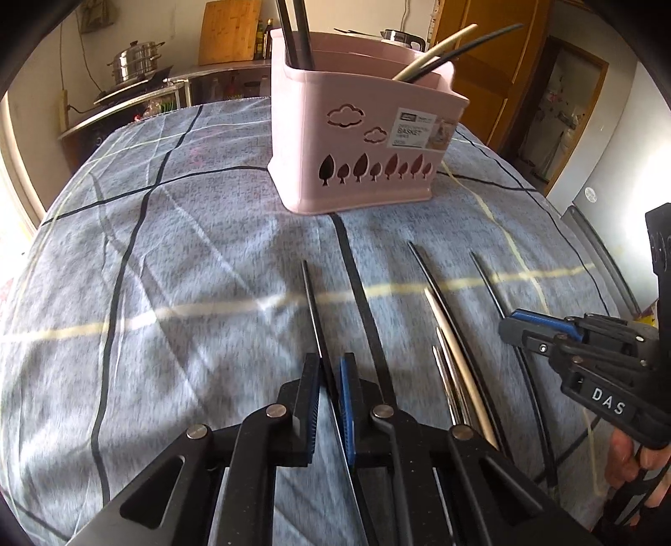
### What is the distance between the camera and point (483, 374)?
13.5 cm

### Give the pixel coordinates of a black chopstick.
(312, 303)

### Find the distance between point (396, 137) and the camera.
16.2 cm

